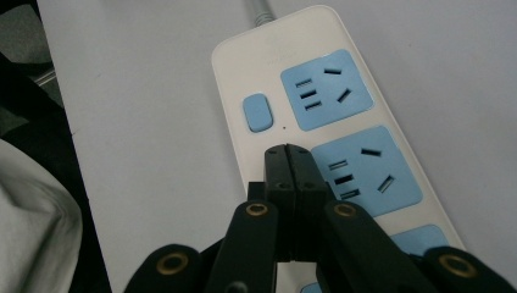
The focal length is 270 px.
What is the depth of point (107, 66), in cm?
19.8
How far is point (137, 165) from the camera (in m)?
0.164
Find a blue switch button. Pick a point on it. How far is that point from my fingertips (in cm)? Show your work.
Where the fingertips would meet: pixel (279, 161), depth ~ 11.2 cm
Blue switch button: pixel (257, 112), depth ~ 12.4 cm
Ahead = object depth - fingertip depth = 12.4 - 11.2 = 1.2 cm
Right of the fingertips ~ -0.9 cm
Down from the fingertips ~ -2.2 cm
Distance = sqrt(ahead**2 + right**2 + down**2) = sqrt(1.2**2 + (-0.9)**2 + (-2.2)**2) = 2.7 cm
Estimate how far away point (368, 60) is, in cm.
15.4
